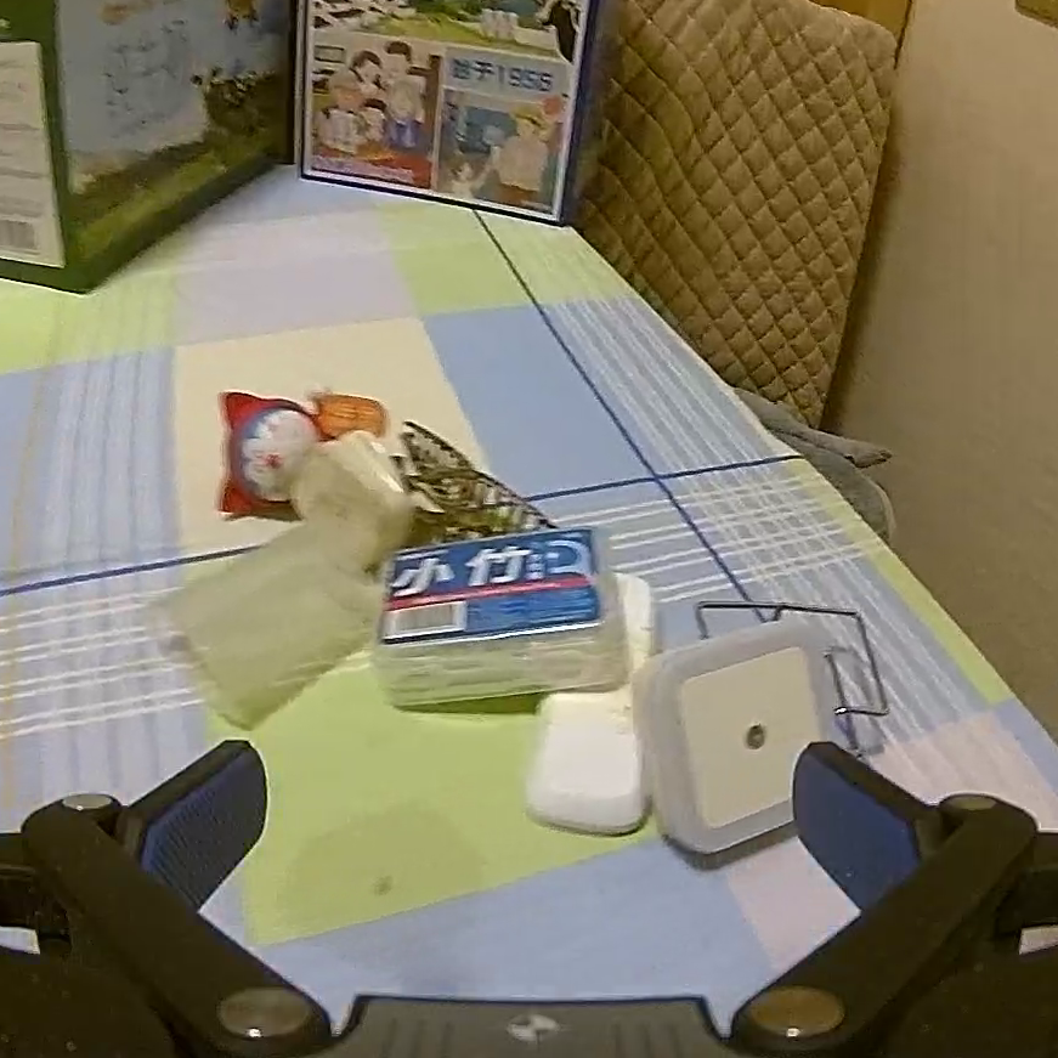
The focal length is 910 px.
length the blue label @ <510, 584> please
I need it in inches. 2.9 inches.
distance the blue label @ <510, 584> and the cardboard box @ <113, 85>
I need it in inches. 16.3 inches.
Quick one: the blue label @ <510, 584> or the cardboard box @ <113, 85>, which is farther out from the camera? The cardboard box.
